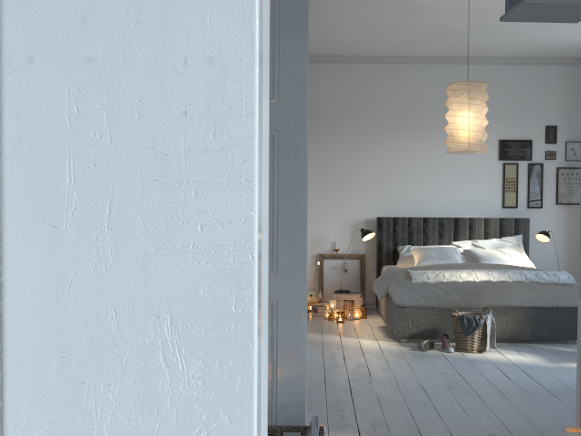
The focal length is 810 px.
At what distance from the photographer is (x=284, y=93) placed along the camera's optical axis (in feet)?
11.2

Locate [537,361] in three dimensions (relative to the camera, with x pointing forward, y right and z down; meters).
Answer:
(6.08, 1.88, 1.09)

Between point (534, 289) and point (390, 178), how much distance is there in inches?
104

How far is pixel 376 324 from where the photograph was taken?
8.02 metres

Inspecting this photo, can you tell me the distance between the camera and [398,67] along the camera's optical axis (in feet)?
29.6

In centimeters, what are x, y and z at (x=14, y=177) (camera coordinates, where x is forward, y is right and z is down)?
(39, -13, -2)

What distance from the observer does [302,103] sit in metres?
3.40

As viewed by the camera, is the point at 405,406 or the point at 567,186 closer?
the point at 405,406

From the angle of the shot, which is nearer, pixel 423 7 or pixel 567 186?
pixel 423 7

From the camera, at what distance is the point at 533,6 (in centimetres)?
216

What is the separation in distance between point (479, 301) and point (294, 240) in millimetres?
3826

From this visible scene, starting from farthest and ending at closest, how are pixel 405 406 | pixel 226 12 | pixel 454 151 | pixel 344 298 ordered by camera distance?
1. pixel 344 298
2. pixel 454 151
3. pixel 405 406
4. pixel 226 12

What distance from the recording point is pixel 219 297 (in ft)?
1.28

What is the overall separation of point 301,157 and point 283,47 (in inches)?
18.3

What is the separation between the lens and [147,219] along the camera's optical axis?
0.39 metres

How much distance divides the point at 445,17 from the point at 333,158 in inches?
94.7

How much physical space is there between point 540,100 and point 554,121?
286 mm

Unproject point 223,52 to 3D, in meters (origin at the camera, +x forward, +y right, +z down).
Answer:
(0.39, -0.03, -0.08)

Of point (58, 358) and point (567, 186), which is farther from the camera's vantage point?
point (567, 186)

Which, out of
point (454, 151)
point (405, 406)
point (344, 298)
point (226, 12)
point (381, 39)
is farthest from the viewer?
point (344, 298)

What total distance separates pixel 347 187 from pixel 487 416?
482 centimetres

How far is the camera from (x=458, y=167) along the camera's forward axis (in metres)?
9.02

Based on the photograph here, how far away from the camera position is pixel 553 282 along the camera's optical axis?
270 inches
